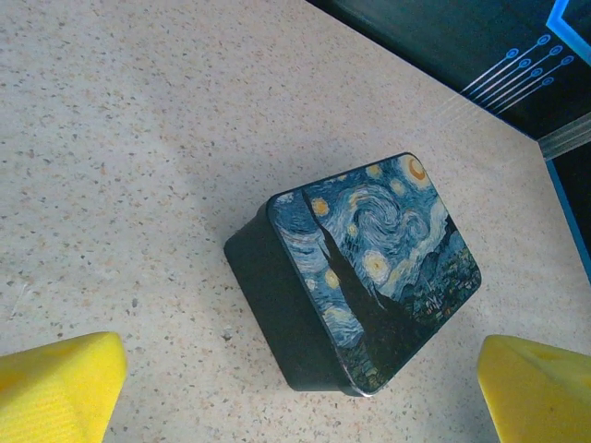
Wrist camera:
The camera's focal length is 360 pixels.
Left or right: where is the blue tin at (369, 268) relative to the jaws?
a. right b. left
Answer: a
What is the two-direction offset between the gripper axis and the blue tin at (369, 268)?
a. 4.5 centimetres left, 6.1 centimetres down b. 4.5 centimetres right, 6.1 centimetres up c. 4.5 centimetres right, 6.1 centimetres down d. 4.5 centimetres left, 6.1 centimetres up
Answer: c
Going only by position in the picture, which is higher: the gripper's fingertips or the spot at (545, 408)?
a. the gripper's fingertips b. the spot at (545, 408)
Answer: a
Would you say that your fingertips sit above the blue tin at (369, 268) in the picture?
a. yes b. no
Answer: b
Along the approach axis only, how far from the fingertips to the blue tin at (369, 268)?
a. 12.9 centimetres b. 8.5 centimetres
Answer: a
